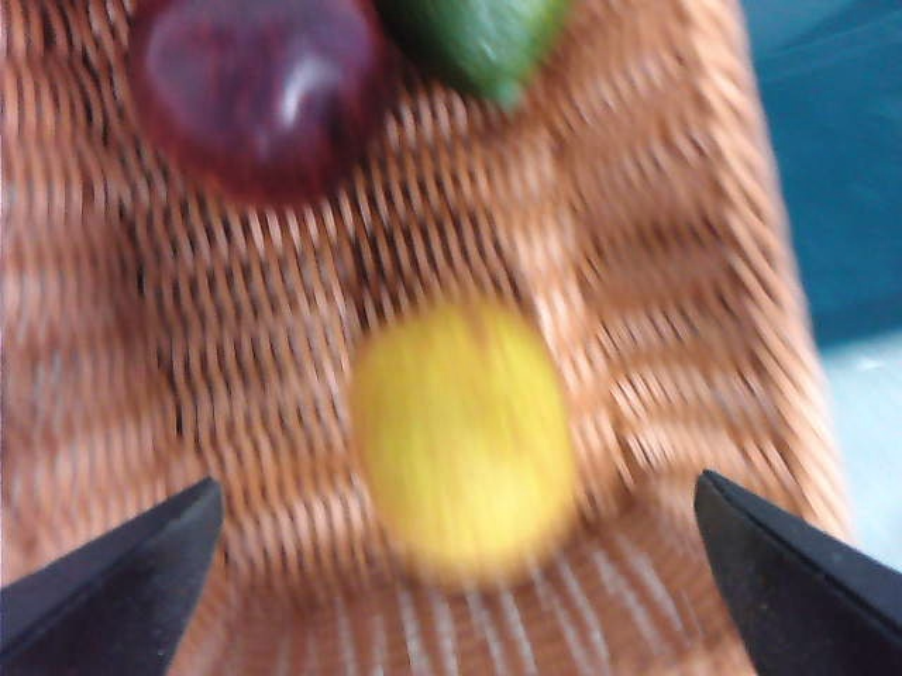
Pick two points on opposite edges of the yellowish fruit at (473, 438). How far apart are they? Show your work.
Actual size ≈ 5.5 cm
Edge pixels: (363, 470), (565, 413)
Size in the image = √((565 - 363)² + (470 - 413)²) = 210 px
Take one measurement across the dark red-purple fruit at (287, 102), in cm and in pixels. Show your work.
Actual size ≈ 5.7 cm
Edge pixels: (134, 102), (385, 102)
Size in the image = 385 - 134 = 251 px
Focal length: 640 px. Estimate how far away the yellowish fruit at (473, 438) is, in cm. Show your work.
Depth = focal length × actual size / size in the image = 640 × 5.5 / 210 = 16.8 cm
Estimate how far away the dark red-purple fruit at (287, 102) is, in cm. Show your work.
Depth = focal length × actual size / size in the image = 640 × 5.7 / 251 = 14.5 cm
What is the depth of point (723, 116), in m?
0.15
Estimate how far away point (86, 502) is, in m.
0.16
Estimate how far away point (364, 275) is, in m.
0.20
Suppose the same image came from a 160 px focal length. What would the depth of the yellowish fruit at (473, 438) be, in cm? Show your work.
Depth = focal length × actual size / size in the image = 160 × 5.5 / 210 = 4.2 cm
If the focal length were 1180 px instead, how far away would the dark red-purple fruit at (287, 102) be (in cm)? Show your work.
Depth = focal length × actual size / size in the image = 1180 × 5.7 / 251 = 26.8 cm
